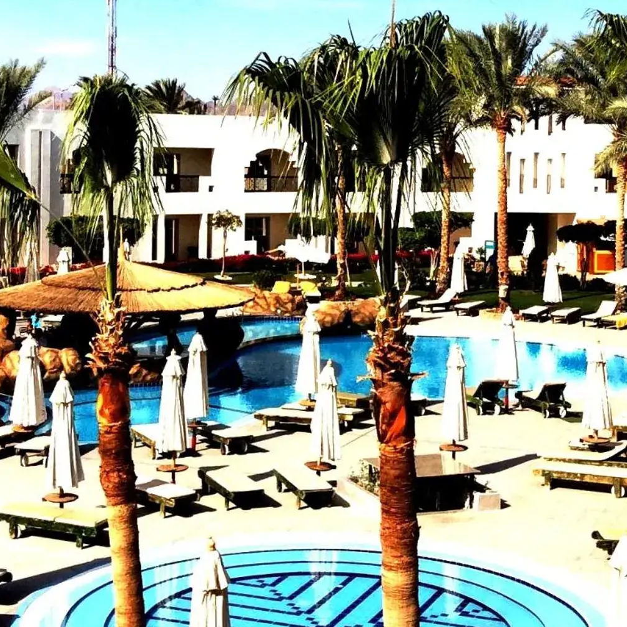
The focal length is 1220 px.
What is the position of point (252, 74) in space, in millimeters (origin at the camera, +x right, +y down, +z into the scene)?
(-563, -2211, 11147)

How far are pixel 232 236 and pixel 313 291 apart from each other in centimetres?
1340

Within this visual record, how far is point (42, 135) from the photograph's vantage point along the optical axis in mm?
47760

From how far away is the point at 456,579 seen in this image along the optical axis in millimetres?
15535

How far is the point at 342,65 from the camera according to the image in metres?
9.76

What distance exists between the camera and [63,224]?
36.4 feet

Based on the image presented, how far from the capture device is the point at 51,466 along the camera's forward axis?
17.2 meters

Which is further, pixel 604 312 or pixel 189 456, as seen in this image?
pixel 604 312

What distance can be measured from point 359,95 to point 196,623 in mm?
4529

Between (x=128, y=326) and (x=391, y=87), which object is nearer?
(x=391, y=87)

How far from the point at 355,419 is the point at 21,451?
6.67m

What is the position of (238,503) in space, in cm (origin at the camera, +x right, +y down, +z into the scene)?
(-110, 277, 1821)

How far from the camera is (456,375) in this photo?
2036 centimetres

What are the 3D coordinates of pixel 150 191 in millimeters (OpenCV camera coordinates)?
(-1364, -1019, 10139)

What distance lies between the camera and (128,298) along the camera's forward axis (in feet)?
89.0

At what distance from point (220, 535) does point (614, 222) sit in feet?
112

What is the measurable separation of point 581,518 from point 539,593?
316 cm

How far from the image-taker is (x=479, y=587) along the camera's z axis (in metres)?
15.2

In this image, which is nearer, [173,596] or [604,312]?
[173,596]

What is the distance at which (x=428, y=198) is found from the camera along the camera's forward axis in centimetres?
4918

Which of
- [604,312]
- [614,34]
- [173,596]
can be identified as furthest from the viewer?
[604,312]

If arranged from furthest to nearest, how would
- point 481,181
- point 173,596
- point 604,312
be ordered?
point 481,181 → point 604,312 → point 173,596

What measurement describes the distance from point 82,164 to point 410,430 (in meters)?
3.36
